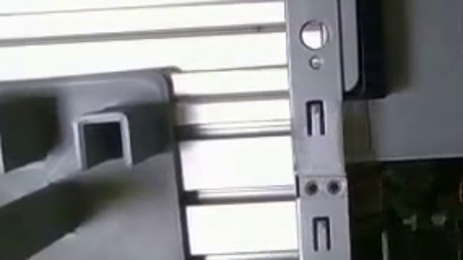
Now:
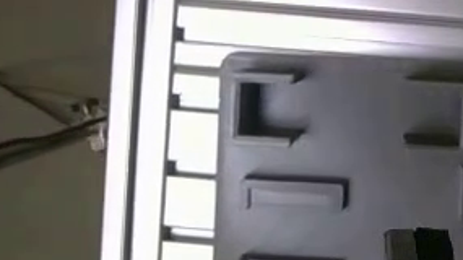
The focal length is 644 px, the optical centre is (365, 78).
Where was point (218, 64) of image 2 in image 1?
out of view
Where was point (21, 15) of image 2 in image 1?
out of view
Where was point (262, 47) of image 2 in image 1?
out of view
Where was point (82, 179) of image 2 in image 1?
out of view
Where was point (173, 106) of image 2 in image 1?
out of view
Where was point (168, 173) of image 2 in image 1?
out of view
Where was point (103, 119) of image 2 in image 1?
out of view
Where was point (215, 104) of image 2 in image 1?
out of view
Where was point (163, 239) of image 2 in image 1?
out of view
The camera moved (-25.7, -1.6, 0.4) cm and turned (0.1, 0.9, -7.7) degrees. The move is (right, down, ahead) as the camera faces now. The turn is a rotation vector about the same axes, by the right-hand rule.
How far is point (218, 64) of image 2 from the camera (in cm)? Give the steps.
Match in image 1: out of view, so can't triangulate
Depth ≈ 37.6 cm
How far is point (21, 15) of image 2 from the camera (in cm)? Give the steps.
Match in image 1: out of view, so can't triangulate
Depth ≈ 114.6 cm
